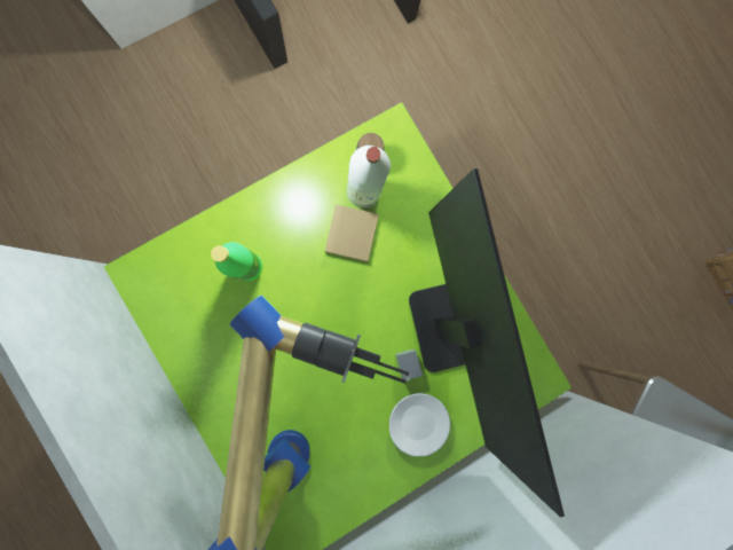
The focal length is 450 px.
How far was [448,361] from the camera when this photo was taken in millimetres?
1191

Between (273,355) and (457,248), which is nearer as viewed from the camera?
(273,355)

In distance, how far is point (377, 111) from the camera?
1.971 metres

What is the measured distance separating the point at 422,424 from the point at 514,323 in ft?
1.801

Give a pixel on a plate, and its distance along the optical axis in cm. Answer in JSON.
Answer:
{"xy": [419, 424], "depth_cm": 118.1}

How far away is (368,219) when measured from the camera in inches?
46.71

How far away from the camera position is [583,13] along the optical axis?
2071 mm

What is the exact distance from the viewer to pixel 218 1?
195.2cm

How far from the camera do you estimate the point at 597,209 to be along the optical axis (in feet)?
6.611

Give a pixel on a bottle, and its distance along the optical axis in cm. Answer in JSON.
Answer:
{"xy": [367, 175], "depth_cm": 95.6}

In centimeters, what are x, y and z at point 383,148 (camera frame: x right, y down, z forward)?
(4.1, -30.9, 110.3)

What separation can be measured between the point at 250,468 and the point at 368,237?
0.637m

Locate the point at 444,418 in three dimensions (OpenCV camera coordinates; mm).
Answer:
(203, 372, 1172)

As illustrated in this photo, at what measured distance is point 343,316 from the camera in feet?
3.900

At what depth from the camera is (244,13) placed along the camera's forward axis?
1881 mm

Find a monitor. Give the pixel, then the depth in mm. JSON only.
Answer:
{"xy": [483, 331], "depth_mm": 893}

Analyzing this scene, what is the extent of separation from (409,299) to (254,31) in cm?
141.2

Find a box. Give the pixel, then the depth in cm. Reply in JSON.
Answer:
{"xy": [351, 233], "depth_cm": 118.1}

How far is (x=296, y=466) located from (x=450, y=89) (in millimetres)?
1677

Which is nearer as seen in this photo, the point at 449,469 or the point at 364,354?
the point at 364,354
